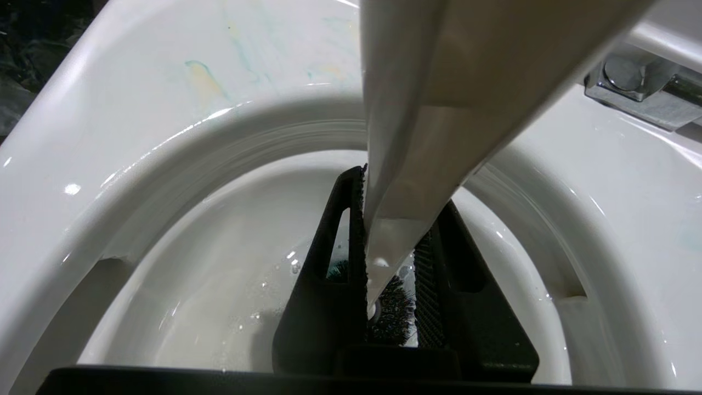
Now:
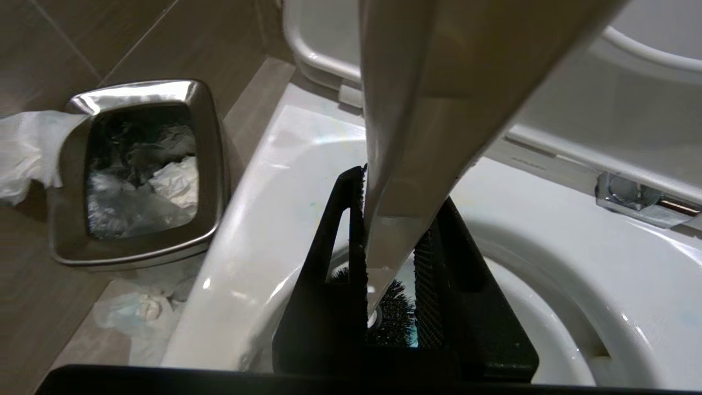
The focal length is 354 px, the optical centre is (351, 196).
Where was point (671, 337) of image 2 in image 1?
[668, 267]
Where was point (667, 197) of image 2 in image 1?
[679, 77]
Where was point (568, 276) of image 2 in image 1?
[539, 188]
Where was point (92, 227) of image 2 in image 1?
out of view
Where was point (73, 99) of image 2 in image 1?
out of view
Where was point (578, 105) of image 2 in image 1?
out of view
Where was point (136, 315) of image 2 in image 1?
hidden
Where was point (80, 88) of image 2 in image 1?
out of view
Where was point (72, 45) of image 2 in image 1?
out of view
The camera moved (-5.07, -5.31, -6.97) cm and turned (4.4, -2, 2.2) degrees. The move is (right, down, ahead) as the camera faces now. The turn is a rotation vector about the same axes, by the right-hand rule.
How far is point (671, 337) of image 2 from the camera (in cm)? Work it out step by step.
In image 1: (668, 267)
Lens distortion: small
Without the rotation = (668, 267) rotated by (-4.4, 2, -2.2) degrees = (700, 285)
Parallax in y = 285 - 337 = -52 px
Pixels from centre = 285 - 196 = 89 px
Depth = (focal length * move down - pixels from centre * move ahead) / parallax = (354 * (-5.31) - 89 * (-6.97)) / (-52) = (-1879.74 - (-620.33)) / (-52) = -1259.41 / (-52) = 24.2 cm
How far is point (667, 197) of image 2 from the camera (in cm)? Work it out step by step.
In image 1: (679, 77)
Lens distortion: small
Without the rotation = (679, 77) rotated by (-4.4, 2, -2.2) degrees = (690, 90)
Parallax in y = 90 - 197 = -107 px
Pixels from centre = 90 - 196 = -106 px
Depth = (focal length * move down - pixels from centre * move ahead) / parallax = (354 * (-5.31) - (-106) * (-6.97)) / (-107) = (-1879.74 - 738.82) / (-107) = -2618.56 / (-107) = 24.5 cm
